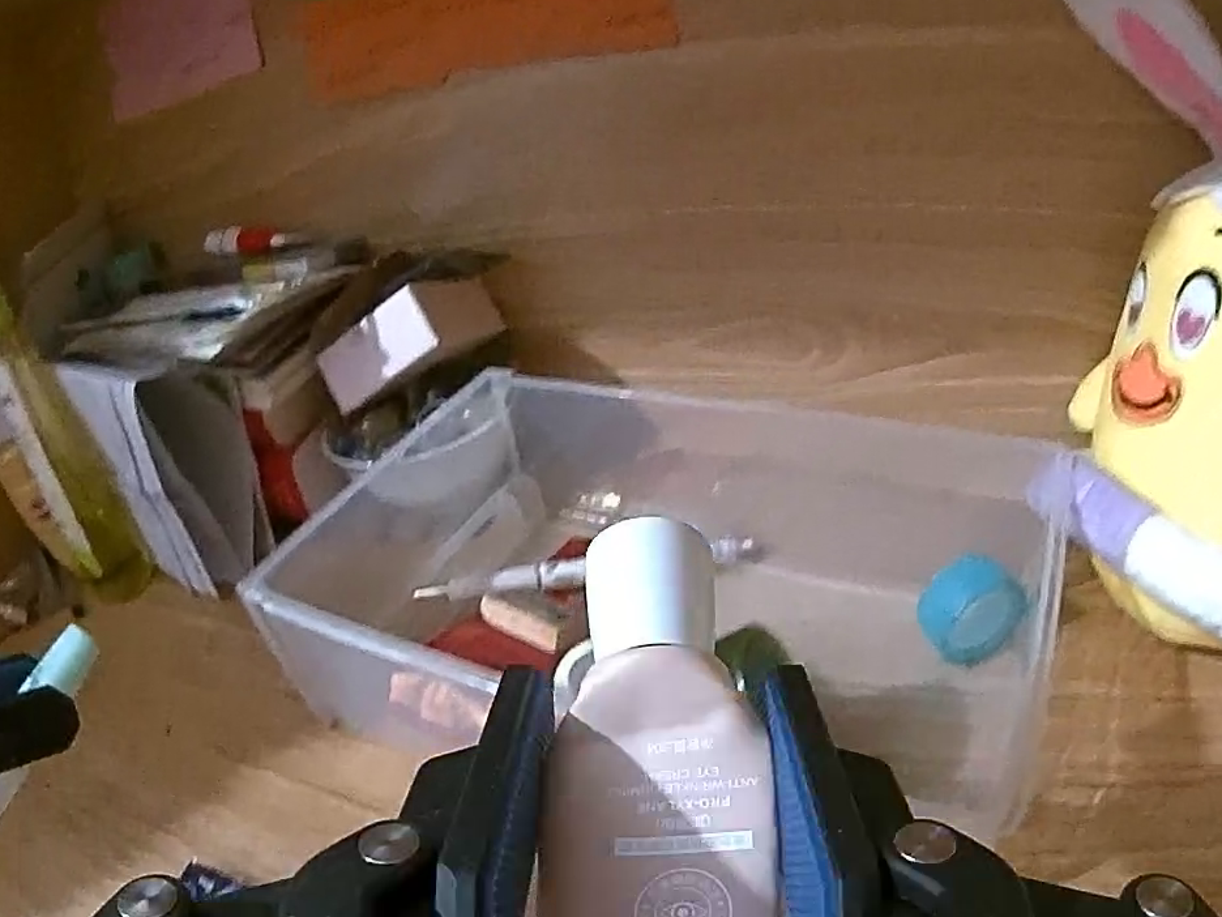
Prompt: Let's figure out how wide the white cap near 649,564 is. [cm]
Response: 2 cm

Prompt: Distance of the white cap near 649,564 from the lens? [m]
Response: 0.13 m

